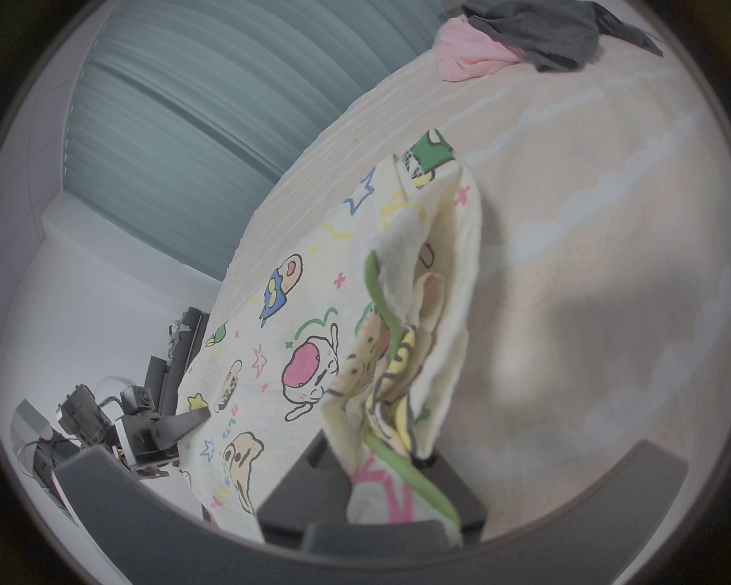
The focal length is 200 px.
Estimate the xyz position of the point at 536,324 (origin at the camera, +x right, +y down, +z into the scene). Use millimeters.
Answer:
(63, 11, 58)

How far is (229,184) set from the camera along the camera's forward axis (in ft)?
4.05

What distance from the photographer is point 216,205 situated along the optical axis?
1.34 metres

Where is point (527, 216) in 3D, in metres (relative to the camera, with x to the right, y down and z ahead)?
(0.077, -0.037, 0.074)

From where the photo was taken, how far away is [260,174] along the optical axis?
1235mm

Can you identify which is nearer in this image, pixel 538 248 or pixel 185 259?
pixel 538 248

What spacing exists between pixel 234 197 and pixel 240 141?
45.9cm

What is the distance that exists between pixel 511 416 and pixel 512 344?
0.03 metres

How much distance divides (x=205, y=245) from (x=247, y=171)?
964 millimetres

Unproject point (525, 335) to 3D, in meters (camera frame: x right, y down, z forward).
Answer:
(0.059, 0.015, 0.059)

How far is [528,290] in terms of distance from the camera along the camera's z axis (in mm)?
64

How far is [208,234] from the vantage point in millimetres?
1546

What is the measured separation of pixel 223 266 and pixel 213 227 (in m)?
0.52

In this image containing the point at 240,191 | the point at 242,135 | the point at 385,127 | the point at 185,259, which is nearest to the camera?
the point at 385,127

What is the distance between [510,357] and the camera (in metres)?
0.06

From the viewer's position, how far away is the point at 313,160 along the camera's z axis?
1.689 ft

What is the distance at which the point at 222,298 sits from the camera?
620mm

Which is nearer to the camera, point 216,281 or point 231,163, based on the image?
point 231,163

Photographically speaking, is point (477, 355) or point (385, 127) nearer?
point (477, 355)

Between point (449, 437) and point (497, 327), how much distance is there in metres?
0.04

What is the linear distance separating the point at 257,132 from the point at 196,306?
184.0cm

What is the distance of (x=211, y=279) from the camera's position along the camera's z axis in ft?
6.53

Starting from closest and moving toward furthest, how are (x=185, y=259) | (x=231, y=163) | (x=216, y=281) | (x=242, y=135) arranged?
(x=242, y=135)
(x=231, y=163)
(x=185, y=259)
(x=216, y=281)
